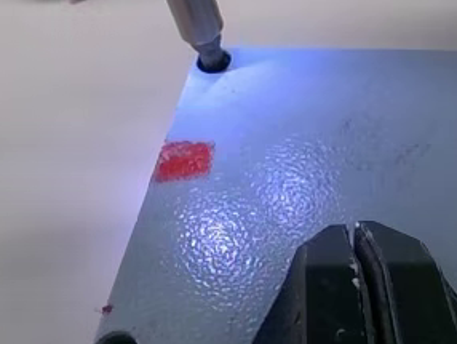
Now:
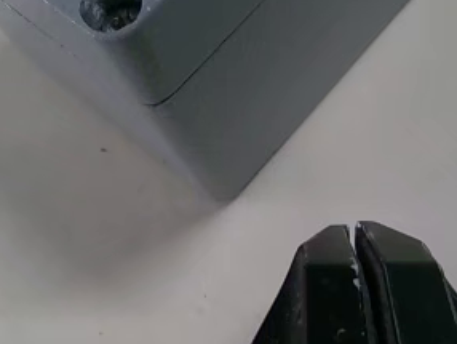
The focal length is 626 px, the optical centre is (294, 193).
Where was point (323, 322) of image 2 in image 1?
on the gripper
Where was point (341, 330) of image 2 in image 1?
on the gripper
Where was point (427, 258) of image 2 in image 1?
on the gripper
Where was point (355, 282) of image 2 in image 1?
on the gripper
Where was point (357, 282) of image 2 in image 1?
on the gripper
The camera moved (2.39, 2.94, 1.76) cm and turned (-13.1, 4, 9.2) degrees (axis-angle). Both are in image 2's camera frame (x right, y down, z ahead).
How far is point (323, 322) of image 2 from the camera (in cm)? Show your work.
Same point in image 1: it moves with the camera, so can't triangulate
Estimated depth ~ 6.9 cm
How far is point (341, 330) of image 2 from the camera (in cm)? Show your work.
Same point in image 1: it moves with the camera, so can't triangulate
Estimated depth ~ 6.8 cm
